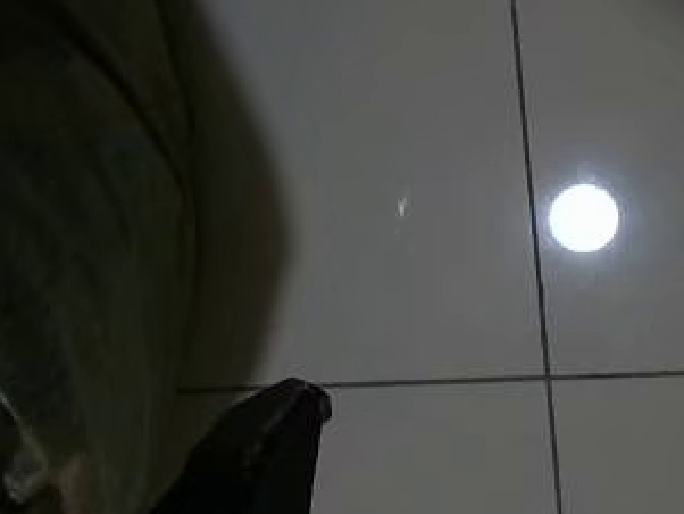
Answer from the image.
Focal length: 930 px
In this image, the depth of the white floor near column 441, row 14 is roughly 57.6 cm.
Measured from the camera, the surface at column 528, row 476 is 63.9 cm away.
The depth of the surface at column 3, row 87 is 40.7 cm.
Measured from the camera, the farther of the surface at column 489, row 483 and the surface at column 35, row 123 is the surface at column 489, row 483.
